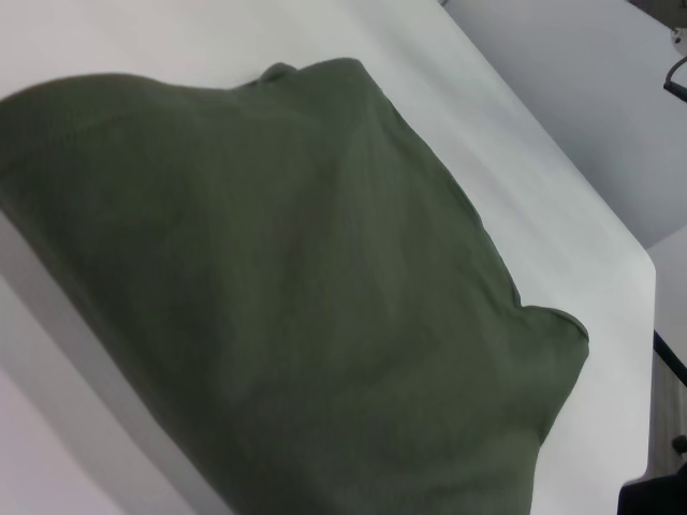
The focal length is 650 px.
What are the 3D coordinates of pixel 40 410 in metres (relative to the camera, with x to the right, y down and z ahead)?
(-0.084, 0.042, 0.187)

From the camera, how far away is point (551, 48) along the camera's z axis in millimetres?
764

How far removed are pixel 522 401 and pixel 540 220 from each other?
28.6cm

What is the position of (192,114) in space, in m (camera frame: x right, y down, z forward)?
(-0.054, -0.056, 0.246)

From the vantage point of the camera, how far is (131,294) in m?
0.215

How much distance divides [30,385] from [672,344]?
312.1 cm

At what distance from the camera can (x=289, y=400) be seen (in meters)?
0.231

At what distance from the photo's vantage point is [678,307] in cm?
277.3

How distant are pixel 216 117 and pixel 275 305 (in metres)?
0.079

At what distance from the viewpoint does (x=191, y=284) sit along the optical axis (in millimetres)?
219

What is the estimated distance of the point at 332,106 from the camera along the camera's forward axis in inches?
12.96

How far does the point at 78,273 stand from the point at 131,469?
64 millimetres

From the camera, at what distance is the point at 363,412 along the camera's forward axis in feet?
0.810

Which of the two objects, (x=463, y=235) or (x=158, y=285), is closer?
(x=158, y=285)

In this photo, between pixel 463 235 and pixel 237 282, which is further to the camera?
pixel 463 235

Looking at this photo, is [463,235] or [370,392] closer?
[370,392]

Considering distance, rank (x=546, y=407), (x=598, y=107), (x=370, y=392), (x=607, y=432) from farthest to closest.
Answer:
1. (x=598, y=107)
2. (x=607, y=432)
3. (x=546, y=407)
4. (x=370, y=392)

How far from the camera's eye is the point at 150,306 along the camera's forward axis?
0.712 feet

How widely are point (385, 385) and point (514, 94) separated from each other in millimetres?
580

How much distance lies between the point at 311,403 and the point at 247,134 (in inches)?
4.37

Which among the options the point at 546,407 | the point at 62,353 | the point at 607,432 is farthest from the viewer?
the point at 607,432

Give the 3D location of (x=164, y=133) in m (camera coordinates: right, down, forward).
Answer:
(-0.060, -0.045, 0.230)

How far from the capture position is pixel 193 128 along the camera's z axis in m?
0.242
